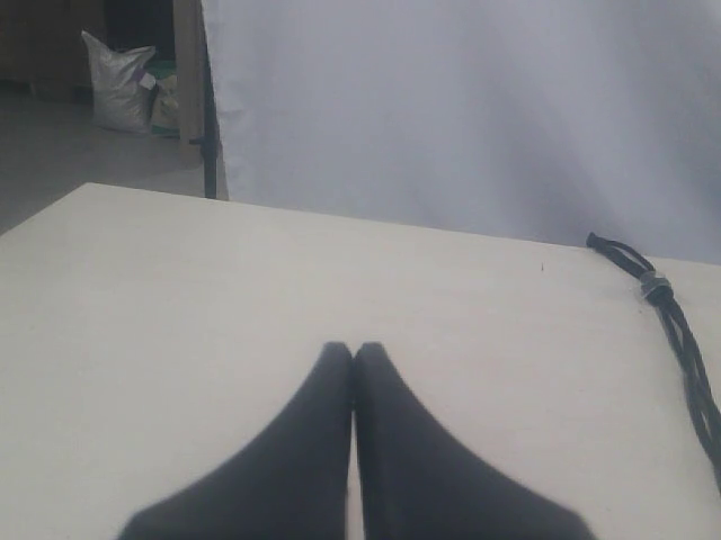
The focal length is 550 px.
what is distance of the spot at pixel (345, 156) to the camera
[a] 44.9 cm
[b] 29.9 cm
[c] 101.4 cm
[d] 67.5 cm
c
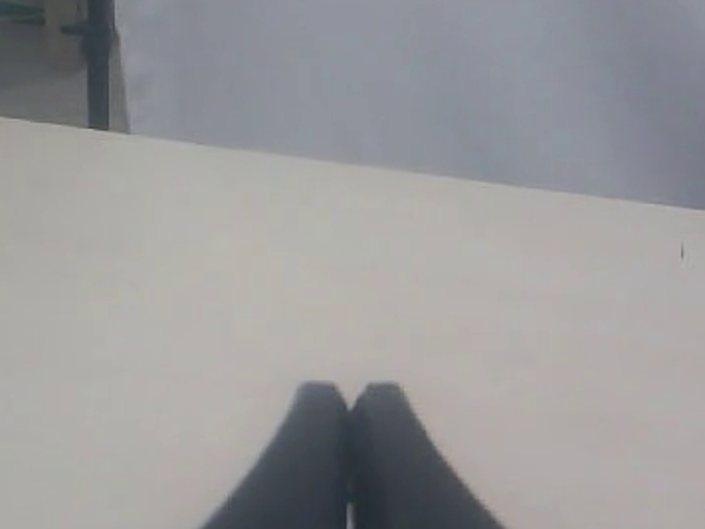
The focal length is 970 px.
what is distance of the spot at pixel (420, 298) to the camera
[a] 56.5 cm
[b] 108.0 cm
a
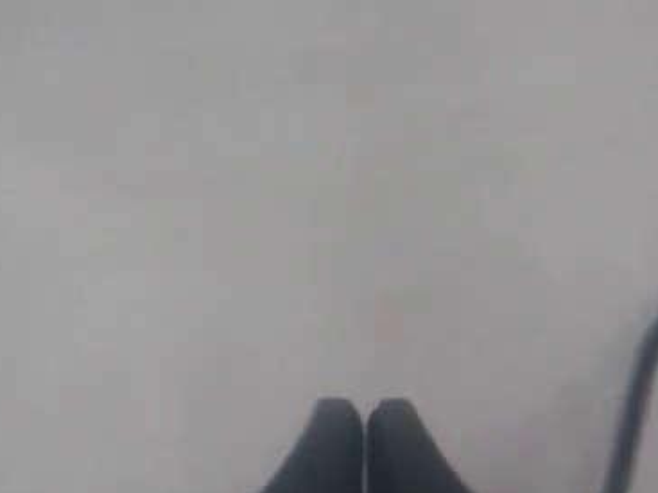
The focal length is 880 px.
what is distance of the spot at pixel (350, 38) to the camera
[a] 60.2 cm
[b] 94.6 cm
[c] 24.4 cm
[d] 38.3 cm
d
